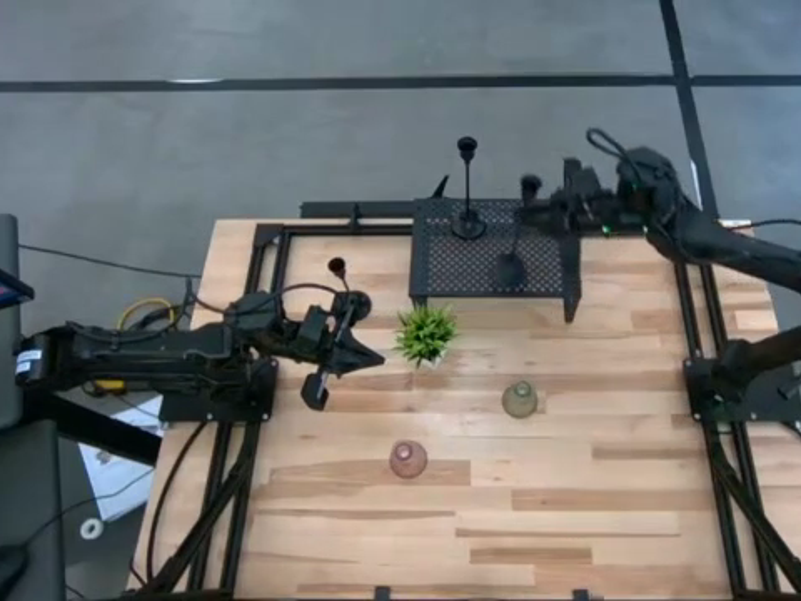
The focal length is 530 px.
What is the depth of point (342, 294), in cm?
83.3
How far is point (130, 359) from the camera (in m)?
0.799
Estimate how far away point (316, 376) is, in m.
0.804
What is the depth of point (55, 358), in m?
0.795
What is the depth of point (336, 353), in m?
0.800
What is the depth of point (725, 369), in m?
0.901
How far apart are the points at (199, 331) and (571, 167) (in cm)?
63.2
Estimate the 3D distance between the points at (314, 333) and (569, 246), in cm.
40.3
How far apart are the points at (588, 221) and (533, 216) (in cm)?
8.4
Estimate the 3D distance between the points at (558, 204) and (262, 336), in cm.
48.2
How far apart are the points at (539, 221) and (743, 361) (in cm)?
41.5
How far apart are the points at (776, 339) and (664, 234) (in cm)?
26.6
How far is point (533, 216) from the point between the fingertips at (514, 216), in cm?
3.2
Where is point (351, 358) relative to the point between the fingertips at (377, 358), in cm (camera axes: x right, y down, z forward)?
-3.9, -0.1, -0.7
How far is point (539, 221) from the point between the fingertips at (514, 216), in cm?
4.2
